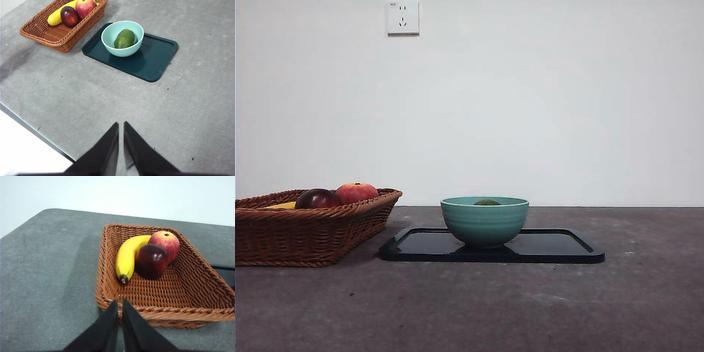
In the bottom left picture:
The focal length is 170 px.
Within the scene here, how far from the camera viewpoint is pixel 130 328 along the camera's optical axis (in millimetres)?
85

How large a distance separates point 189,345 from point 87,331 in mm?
201

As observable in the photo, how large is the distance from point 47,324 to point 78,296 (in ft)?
0.219

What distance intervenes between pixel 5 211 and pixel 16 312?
59.2cm

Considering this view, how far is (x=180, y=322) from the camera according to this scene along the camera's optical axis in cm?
23.5

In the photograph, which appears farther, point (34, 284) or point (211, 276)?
point (34, 284)

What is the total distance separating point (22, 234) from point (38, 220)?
11.4cm

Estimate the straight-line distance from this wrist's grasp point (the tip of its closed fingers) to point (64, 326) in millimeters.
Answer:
149

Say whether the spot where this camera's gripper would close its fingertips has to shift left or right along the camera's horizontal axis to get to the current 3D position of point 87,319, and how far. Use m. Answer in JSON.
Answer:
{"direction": "left", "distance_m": 0.050}

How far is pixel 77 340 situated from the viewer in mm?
74

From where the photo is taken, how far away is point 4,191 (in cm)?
63.1

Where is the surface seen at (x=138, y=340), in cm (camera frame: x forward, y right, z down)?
(7.2, 0.8, 3.3)

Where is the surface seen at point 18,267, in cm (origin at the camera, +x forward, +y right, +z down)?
(33.8, -20.4, 0.8)

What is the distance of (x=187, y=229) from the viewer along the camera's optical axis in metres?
0.650

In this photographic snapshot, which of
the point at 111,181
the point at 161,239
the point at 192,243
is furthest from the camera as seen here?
the point at 111,181

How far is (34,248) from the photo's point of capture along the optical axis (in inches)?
16.02

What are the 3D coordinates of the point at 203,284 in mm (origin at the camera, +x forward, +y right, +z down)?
(282, 140, 33)

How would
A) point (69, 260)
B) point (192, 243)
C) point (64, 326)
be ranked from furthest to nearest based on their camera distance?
1. point (192, 243)
2. point (69, 260)
3. point (64, 326)

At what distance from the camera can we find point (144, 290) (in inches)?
11.76

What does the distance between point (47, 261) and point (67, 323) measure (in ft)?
0.582

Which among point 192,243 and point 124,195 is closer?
point 192,243

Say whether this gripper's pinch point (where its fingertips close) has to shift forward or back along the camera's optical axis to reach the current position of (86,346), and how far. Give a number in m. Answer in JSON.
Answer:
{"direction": "back", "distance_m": 0.054}

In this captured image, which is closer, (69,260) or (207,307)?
(207,307)

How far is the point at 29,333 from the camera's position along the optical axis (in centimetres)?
22.1

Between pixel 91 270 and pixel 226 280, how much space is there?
29.6cm

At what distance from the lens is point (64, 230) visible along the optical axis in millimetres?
522

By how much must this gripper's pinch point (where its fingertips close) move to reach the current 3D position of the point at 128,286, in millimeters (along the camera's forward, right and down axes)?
(179, 14, 11)
